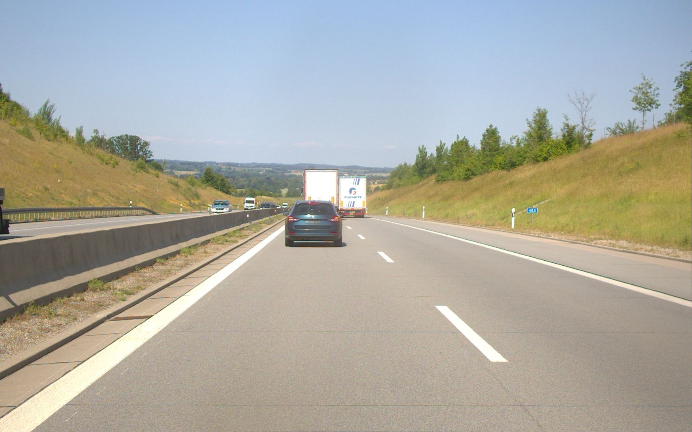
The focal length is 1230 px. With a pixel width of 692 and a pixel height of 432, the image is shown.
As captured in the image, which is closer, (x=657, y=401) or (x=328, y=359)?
(x=657, y=401)

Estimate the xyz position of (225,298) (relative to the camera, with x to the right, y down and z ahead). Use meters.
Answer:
(-1.76, 1.29, 18.41)

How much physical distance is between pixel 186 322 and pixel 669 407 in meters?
7.27

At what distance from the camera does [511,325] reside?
14849 millimetres

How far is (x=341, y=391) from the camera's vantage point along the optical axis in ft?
31.9

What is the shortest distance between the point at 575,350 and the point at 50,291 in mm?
7006

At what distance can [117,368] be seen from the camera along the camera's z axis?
35.8 feet

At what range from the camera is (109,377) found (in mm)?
10412

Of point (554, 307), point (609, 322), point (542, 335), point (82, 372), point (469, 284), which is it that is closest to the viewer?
point (82, 372)

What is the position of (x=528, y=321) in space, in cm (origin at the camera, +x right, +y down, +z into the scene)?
(230, 136, 1536)

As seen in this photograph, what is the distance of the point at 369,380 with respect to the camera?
33.7ft

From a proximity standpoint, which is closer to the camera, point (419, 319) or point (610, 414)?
point (610, 414)

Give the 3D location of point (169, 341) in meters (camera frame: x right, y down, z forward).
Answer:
(-1.82, 1.35, 12.90)

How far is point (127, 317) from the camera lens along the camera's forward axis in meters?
16.1

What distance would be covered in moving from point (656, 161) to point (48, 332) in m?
55.4

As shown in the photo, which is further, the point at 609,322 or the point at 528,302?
the point at 528,302

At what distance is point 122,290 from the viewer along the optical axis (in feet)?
63.0

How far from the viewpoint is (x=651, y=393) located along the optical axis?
970cm

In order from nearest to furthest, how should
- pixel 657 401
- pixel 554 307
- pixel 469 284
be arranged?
pixel 657 401, pixel 554 307, pixel 469 284

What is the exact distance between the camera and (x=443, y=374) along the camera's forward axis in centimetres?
1063

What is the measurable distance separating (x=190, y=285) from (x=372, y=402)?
12623 millimetres

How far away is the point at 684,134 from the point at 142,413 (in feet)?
228

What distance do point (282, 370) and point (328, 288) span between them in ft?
31.8
